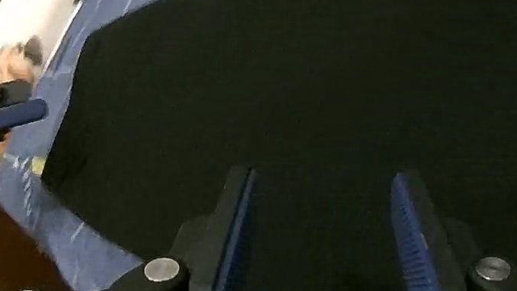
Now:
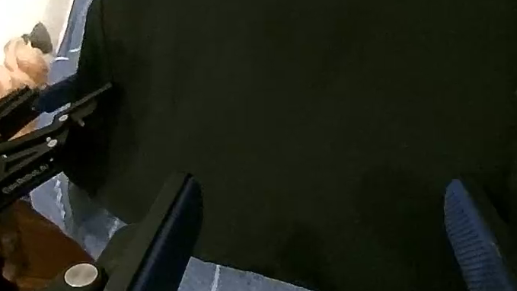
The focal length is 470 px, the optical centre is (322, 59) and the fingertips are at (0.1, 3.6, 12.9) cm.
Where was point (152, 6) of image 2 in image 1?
[143, 57]
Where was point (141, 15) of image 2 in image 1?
[131, 59]
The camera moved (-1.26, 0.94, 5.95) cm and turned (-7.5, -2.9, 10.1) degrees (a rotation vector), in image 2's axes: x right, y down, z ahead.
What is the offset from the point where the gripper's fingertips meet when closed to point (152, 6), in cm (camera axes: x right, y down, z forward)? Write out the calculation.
Match in image 1: (143, 57)
Lens distortion: too large to triangulate
Depth ≈ 27.7 cm
Right of the camera ≈ -10.5 cm
Down from the camera ≈ -3.3 cm
Offset = (right, down, depth) − fingertips = (-10.5, -3.3, 27.7) − (0.1, 3.6, 12.9) = (-10.6, -6.9, 14.8) cm
Between the fingers? no
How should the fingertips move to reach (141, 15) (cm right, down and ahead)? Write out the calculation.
Match in image 1: (131, 59)
Lens distortion: too large to triangulate
Depth ≈ 28.5 cm
Right of the camera ≈ -11.6 cm
Down from the camera ≈ -2.8 cm
Offset = (right, down, depth) − fingertips = (-11.6, -2.8, 28.5) − (0.1, 3.6, 12.9) = (-11.7, -6.4, 15.6) cm
Between the fingers? no
